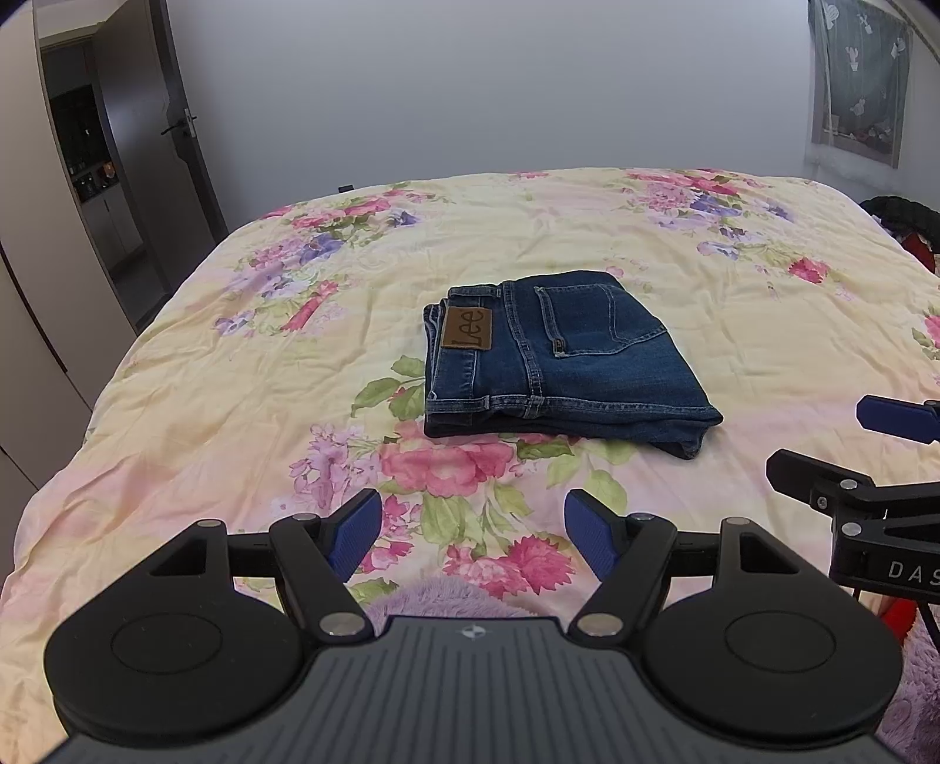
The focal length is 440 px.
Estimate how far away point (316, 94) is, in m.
1.685
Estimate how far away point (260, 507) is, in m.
0.347
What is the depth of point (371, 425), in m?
0.418
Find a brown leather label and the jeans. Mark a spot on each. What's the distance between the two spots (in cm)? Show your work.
Brown leather label: pixel (468, 327), depth ≈ 47.1 cm
Jeans: pixel (579, 359), depth ≈ 40.3 cm
Offset across the image ≈ 11.2 cm
Depth offset = 47.1 − 40.3 = 6.8 cm
Straight-line distance = √(offset across the image² + depth offset²) = √(11.2² + 6.8²) = 13.1 cm
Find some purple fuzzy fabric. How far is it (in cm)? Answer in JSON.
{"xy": [442, 595], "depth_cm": 28.7}
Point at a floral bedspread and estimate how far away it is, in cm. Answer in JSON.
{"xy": [272, 394], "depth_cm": 46.3}
